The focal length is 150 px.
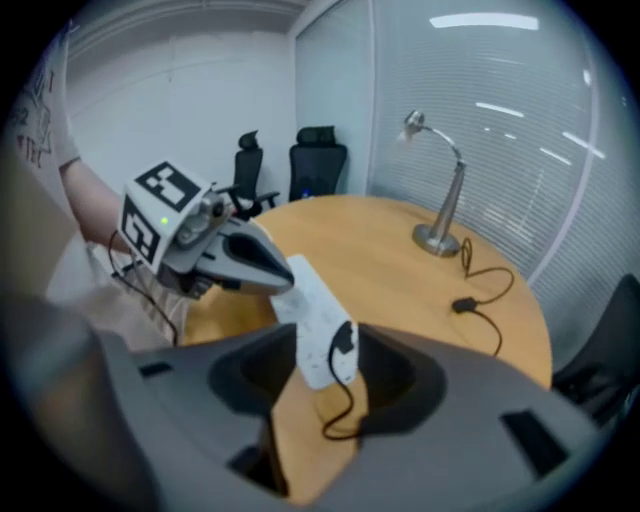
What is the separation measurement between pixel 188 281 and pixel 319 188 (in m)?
1.199

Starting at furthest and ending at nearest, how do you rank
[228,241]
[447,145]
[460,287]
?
[447,145]
[460,287]
[228,241]

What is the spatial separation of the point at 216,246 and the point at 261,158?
141.6 centimetres

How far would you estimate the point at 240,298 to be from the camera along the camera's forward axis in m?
0.242

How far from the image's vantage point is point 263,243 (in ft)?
0.579

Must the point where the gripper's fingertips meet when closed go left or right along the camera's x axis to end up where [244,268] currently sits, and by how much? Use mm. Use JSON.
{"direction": "left", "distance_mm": 74}

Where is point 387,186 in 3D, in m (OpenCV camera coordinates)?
(0.412, -0.422, 0.880)

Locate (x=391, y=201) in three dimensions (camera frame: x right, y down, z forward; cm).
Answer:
(36.2, -26.9, 73.8)

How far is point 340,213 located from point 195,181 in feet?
1.616

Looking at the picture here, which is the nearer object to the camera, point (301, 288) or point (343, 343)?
point (343, 343)

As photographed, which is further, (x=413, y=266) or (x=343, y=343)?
(x=413, y=266)

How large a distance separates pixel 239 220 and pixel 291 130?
79.13 inches

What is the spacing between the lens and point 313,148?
106.8cm

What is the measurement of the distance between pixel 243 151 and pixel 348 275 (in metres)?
1.698

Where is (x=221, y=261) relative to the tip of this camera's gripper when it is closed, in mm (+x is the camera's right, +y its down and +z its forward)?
(-93, -44, 25)

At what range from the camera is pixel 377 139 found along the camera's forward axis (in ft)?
2.587

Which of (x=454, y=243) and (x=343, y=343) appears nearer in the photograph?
(x=343, y=343)

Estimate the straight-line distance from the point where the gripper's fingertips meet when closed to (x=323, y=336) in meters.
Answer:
0.097

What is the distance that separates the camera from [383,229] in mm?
475

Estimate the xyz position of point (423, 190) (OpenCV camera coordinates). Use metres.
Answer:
(0.542, -0.334, 0.694)

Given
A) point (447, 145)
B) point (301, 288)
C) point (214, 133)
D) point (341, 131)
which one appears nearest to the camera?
point (301, 288)

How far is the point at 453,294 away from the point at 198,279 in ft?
1.438

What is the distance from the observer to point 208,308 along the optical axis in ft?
0.721

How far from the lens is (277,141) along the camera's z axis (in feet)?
5.047

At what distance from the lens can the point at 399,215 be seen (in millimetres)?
583

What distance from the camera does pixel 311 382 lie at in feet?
0.456

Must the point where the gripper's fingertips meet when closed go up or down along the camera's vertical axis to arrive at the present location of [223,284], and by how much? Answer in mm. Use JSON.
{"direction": "up", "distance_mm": 20}
